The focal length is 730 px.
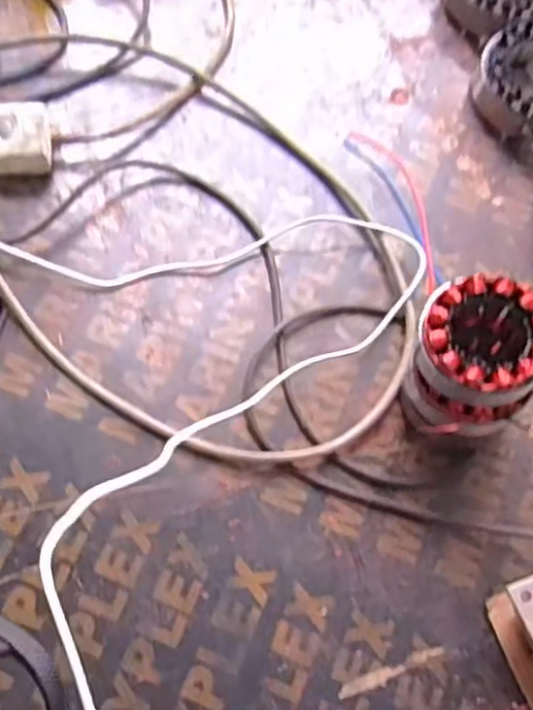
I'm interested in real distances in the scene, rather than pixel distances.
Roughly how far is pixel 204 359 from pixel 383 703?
29.6 cm

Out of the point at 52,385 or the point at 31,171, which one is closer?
the point at 52,385

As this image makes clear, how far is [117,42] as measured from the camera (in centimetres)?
72.8

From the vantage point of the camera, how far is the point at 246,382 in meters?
0.592

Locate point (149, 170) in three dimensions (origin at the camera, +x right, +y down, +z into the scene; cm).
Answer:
(-10.9, -16.2, 67.7)

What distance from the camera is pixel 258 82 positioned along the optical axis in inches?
29.39

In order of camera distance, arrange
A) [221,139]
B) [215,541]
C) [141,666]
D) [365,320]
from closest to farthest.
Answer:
[141,666] → [215,541] → [365,320] → [221,139]

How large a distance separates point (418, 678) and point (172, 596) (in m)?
0.186

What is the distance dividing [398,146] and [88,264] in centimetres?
31.3

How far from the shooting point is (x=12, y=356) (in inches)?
22.52

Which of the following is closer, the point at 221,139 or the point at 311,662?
the point at 311,662

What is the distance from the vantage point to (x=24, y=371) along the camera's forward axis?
0.569 m

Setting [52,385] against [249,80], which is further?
[249,80]

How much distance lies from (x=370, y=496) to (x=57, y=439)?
9.72 inches

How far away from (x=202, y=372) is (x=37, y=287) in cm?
15.6

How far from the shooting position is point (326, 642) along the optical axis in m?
0.509

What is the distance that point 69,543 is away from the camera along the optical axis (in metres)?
0.511

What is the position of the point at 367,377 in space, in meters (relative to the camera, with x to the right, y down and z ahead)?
(0.080, 0.023, 0.614)

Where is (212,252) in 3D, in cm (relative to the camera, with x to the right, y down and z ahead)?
(-5.0, -8.5, 64.7)

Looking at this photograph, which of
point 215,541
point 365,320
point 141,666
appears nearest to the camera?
point 141,666

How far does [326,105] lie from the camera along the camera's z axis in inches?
29.29

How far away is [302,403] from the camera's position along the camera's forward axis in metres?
0.596

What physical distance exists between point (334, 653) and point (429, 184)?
0.430 m
